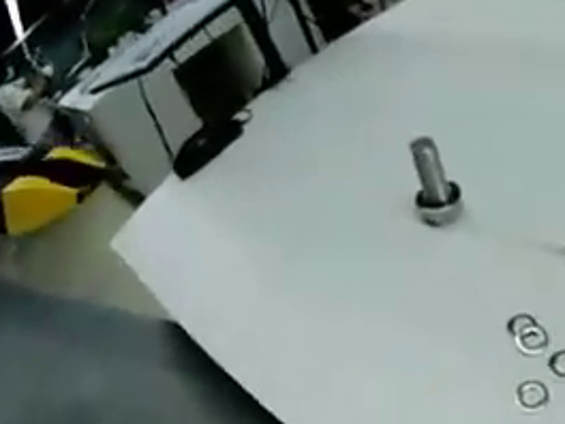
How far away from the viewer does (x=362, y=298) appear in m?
0.310

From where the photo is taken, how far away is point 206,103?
89.43 inches

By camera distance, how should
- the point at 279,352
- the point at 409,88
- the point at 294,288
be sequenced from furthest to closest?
the point at 409,88 → the point at 294,288 → the point at 279,352

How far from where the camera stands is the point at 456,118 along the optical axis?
0.422 m

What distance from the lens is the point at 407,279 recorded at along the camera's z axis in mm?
301

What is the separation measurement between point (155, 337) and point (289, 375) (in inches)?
6.36

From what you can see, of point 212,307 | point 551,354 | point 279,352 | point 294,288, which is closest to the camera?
point 551,354

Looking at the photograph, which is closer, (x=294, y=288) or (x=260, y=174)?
(x=294, y=288)

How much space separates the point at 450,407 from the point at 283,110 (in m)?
0.492

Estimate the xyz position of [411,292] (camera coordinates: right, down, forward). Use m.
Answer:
(0.087, 0.054, 0.292)

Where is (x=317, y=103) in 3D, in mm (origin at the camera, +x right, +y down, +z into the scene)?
(38, -142, 593)

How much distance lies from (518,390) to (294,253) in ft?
0.728

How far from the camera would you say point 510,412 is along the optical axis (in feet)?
0.651

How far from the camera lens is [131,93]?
2.039m

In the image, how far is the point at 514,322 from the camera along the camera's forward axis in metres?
0.236

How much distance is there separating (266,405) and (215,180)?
1.112 ft

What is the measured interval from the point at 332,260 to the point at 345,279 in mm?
27

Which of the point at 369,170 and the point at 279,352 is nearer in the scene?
the point at 279,352

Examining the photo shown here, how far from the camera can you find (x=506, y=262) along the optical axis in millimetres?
270

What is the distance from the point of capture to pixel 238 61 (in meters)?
2.330

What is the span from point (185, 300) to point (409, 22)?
56.8 cm

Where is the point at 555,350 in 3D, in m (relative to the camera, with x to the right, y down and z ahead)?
(0.150, 0.074, 0.209)

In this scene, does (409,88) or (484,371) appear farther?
(409,88)
